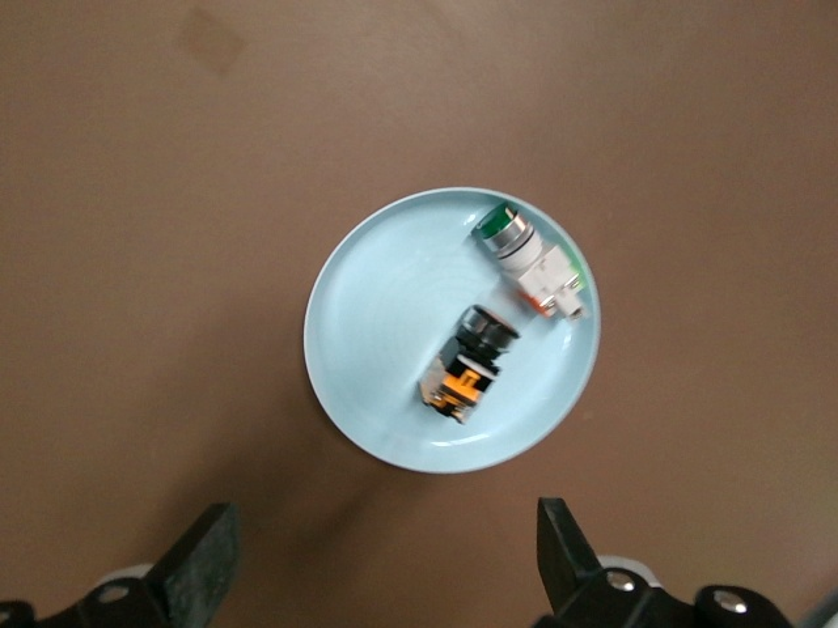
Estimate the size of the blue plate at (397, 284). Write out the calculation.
Physical size ≈ 18.5 cm
Opposite edges: (305, 330), (599, 330)
Size in pixels = 599 - 305 = 294 px
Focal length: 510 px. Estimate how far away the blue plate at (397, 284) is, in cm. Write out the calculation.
Distance = focal length × physical size / size in pixels = 510 × 18.5 / 294 = 32.1 cm
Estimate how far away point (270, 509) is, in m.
0.35
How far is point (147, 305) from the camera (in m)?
0.30
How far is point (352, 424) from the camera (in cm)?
32.8
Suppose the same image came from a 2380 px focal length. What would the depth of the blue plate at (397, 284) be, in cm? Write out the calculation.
Distance = focal length × physical size / size in pixels = 2380 × 18.5 / 294 = 149.8 cm
